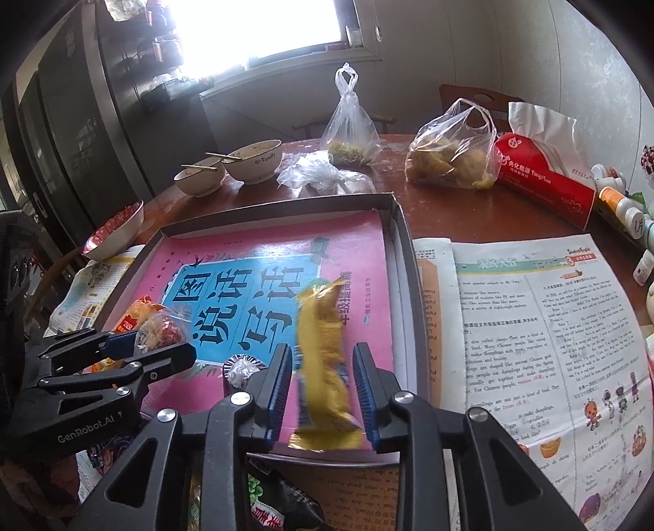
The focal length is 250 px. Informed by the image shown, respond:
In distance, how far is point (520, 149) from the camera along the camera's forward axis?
0.237 metres

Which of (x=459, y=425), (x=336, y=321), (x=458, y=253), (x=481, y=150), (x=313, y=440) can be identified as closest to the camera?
(x=459, y=425)

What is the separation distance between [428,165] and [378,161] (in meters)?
0.134

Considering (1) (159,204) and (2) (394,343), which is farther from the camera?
(1) (159,204)

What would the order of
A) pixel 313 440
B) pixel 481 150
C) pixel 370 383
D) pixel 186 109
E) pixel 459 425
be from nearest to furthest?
pixel 459 425 → pixel 370 383 → pixel 313 440 → pixel 481 150 → pixel 186 109

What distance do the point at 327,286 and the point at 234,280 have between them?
0.353 ft

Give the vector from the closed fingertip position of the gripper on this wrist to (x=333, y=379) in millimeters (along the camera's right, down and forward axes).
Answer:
(4, 10, -9)

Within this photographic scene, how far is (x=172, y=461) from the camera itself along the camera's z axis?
49 millimetres

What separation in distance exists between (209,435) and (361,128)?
43.1 centimetres

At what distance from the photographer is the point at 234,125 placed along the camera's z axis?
1056 millimetres

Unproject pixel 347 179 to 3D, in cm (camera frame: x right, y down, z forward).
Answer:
(2.7, -12.1, 26.6)

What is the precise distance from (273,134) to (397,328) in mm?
1275

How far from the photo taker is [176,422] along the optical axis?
0.062 m

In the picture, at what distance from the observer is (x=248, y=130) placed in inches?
42.45

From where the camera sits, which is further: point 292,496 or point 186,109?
point 186,109

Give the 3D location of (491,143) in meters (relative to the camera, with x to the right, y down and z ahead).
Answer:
(0.229, -0.194, 0.244)

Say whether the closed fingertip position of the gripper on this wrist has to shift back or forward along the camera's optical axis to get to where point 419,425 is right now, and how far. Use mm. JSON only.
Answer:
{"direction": "back", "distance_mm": 66}

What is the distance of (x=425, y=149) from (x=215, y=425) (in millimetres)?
367

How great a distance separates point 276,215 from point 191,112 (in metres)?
1.138

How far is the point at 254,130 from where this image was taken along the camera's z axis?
3.549 feet

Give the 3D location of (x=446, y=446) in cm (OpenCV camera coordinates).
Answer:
(4.0, 5.3, 6.3)

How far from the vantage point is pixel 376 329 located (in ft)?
0.538

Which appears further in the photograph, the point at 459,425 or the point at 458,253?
the point at 458,253

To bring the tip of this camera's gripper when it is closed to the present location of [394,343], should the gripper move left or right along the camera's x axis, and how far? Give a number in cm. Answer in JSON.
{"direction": "right", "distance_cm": 4.4}

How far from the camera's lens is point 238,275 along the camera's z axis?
0.227 m

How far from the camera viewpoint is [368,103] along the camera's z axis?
93.6cm

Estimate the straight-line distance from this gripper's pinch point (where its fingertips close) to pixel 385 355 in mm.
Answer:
43
